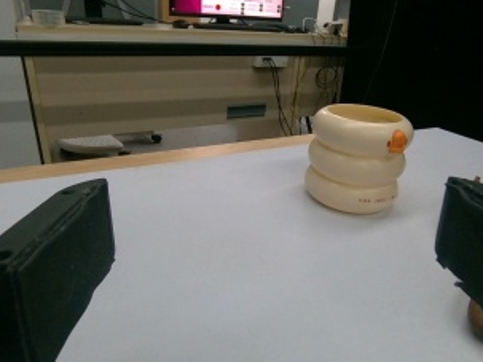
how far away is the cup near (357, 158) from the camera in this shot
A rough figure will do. 0.34 metres
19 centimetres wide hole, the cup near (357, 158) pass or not yes
